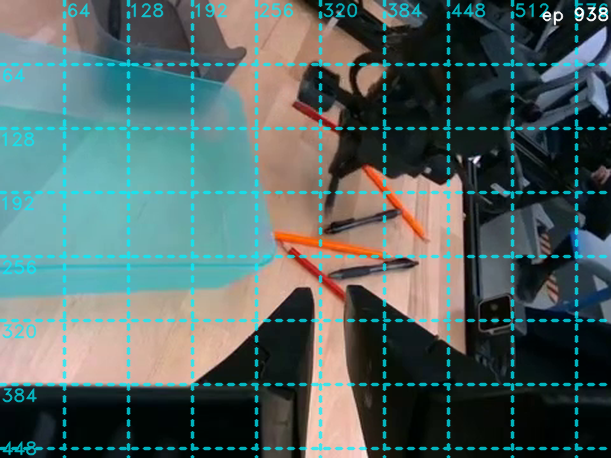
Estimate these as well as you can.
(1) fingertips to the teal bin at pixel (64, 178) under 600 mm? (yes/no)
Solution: yes
